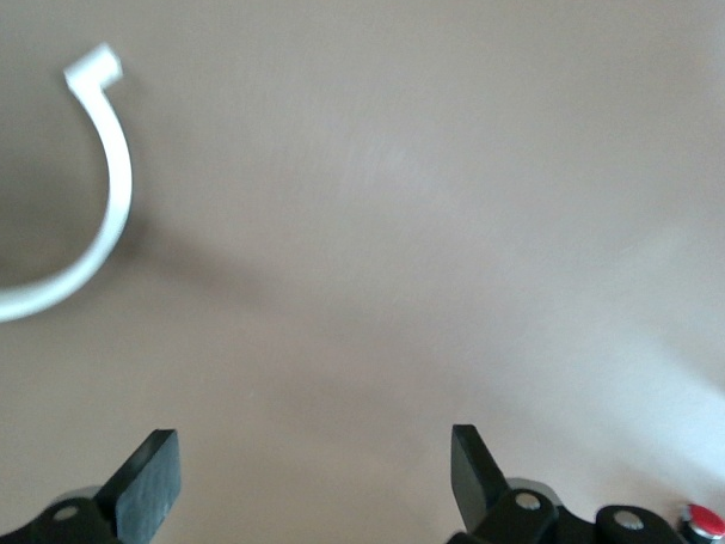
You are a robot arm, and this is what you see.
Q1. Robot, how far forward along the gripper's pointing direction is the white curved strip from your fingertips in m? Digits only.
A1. 0.084

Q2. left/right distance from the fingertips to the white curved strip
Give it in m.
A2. left 0.118

